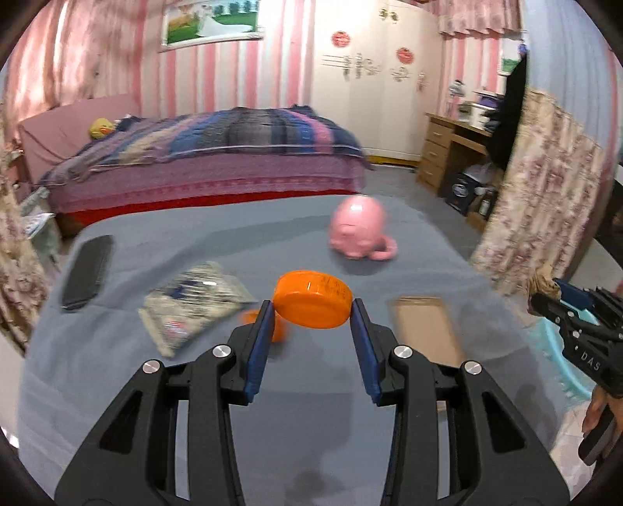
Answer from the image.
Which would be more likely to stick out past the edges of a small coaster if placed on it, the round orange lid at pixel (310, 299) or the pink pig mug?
The pink pig mug
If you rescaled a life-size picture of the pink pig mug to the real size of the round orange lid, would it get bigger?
No
